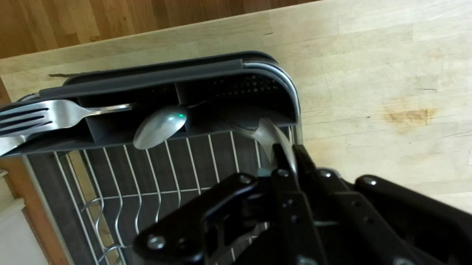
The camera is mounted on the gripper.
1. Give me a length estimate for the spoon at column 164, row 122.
6 centimeters.
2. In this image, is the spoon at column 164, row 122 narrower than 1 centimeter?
No.
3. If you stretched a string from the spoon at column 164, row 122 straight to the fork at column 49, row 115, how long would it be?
11 centimeters.
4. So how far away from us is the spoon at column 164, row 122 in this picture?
23 centimeters.
